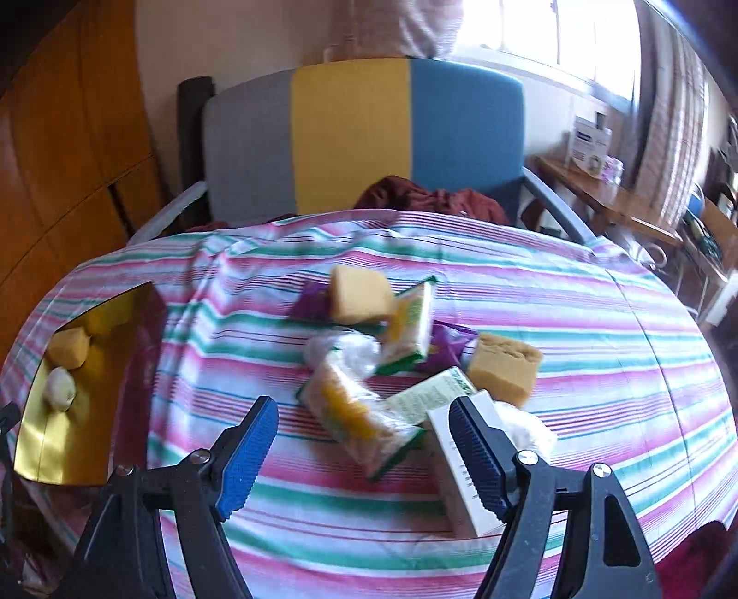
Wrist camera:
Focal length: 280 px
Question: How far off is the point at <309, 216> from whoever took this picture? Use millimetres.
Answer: 521 millimetres

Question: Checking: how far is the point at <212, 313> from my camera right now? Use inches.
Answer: 12.7 inches

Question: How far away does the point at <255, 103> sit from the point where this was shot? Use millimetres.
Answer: 693 millimetres

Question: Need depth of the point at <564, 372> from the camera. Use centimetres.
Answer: 24.8 centimetres

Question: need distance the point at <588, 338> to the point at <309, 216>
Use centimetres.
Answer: 51.3 centimetres

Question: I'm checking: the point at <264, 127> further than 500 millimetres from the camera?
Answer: Yes

